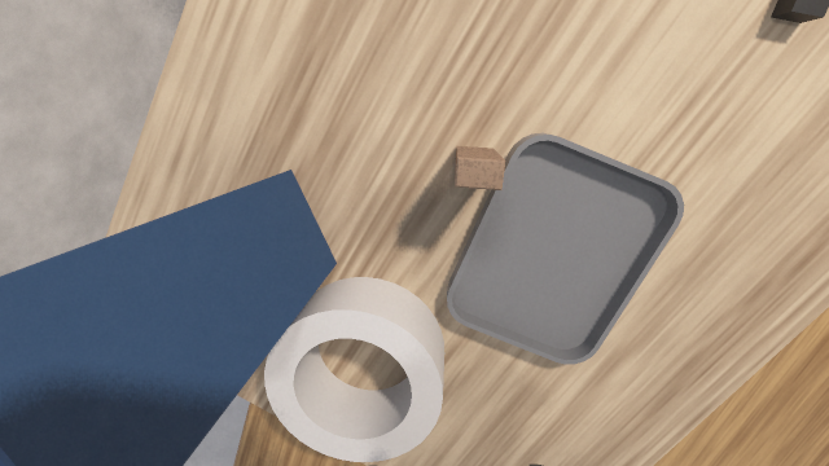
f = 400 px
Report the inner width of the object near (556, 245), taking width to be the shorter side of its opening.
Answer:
approx. 0.10 metres
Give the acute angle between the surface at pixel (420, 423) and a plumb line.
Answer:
approx. 90°
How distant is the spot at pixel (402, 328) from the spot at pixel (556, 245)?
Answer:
approx. 0.11 metres
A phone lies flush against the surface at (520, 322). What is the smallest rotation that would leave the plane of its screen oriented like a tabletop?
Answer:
approx. 0°
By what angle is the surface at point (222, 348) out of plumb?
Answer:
approx. 0°
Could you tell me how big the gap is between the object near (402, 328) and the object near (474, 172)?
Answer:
approx. 0.09 metres
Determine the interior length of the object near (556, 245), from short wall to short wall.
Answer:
approx. 0.13 metres
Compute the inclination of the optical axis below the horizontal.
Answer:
approx. 72°
